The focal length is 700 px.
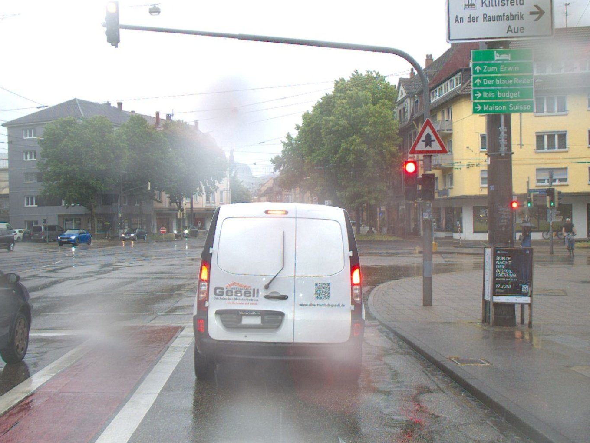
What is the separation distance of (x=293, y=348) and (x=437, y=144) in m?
9.04

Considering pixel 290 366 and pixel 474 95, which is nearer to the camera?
pixel 290 366

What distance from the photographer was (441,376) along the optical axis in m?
7.13

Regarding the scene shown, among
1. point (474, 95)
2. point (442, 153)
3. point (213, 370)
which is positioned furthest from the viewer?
point (442, 153)

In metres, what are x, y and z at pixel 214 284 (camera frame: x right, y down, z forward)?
(-0.79, 0.59, 6.83)

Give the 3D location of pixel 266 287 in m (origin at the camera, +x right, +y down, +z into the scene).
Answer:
(-0.28, 0.61, 6.83)

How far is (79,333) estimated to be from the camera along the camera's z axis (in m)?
10.2

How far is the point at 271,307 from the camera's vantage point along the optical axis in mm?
6808

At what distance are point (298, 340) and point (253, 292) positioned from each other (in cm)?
62

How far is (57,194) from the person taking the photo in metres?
77.5

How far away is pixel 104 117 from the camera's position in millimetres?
79284

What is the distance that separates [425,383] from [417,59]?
21.9 feet

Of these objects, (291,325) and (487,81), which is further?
(487,81)

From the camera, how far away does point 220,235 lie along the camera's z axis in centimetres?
690

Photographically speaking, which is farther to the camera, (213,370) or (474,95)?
(474,95)

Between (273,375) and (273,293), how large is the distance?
756 mm

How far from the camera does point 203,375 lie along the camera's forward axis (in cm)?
676

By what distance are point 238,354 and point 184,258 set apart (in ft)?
3.36

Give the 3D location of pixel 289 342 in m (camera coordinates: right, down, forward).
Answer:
(-0.05, 1.11, 6.76)

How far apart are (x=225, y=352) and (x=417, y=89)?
680 centimetres

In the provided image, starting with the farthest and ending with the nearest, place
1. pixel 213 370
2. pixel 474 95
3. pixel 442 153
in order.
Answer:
pixel 442 153 > pixel 474 95 > pixel 213 370

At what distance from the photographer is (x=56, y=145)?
257 feet

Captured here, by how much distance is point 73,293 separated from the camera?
1697 cm
